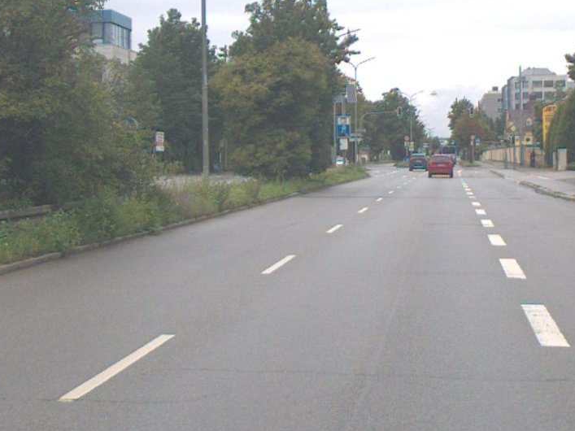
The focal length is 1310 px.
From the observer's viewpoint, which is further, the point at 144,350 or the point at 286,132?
the point at 286,132

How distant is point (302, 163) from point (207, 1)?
19.8 metres

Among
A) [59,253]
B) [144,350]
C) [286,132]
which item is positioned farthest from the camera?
[286,132]

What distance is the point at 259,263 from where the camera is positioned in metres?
18.6

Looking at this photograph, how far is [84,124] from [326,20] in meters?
39.7

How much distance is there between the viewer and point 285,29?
53282 mm

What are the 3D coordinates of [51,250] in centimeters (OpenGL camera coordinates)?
(-334, -47, -1873)

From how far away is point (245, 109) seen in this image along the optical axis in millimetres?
52110

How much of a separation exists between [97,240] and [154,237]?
3.12 m

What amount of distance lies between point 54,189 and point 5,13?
3542 millimetres

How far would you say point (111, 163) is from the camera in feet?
74.6

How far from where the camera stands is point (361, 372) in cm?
923

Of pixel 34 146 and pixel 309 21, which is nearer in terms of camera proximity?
pixel 34 146

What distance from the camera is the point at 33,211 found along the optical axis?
65.9 feet

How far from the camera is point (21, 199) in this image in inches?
795

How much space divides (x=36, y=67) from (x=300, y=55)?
1299 inches

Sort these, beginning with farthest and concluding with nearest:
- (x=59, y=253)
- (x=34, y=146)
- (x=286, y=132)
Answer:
(x=286, y=132) > (x=34, y=146) > (x=59, y=253)

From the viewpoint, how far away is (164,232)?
2528cm

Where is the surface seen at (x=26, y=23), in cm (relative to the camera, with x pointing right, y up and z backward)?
(-387, 271, -1954)

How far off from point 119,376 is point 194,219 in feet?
64.3

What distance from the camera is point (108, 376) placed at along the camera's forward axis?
9104 mm

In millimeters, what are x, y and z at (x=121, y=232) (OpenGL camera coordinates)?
(-2783, -263, -22156)

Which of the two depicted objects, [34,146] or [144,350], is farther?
[34,146]
